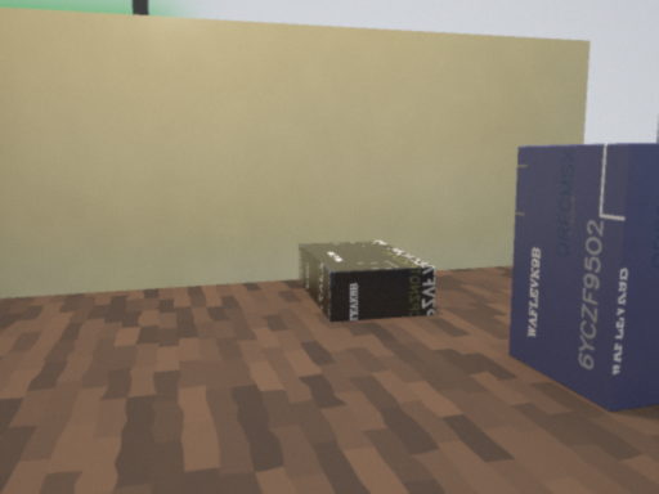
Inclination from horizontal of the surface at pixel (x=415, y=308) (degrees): 90
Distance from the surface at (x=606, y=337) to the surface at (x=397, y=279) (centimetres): 19
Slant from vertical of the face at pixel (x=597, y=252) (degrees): 0
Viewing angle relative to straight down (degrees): 81
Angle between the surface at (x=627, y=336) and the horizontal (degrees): 90
